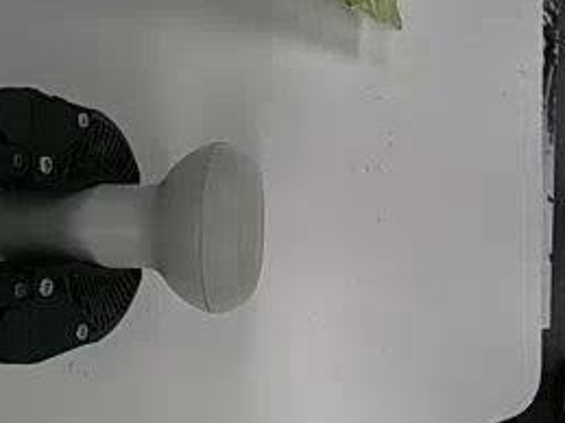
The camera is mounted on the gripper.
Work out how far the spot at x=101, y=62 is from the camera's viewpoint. 24.6 centimeters.
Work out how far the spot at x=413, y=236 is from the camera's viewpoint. 36.2 centimeters.
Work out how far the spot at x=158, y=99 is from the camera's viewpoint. 26.1 centimeters.
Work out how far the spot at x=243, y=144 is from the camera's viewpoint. 28.8 centimeters.
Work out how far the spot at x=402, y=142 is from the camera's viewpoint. 35.8 centimeters.
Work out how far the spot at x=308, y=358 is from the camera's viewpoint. 31.0 centimeters.
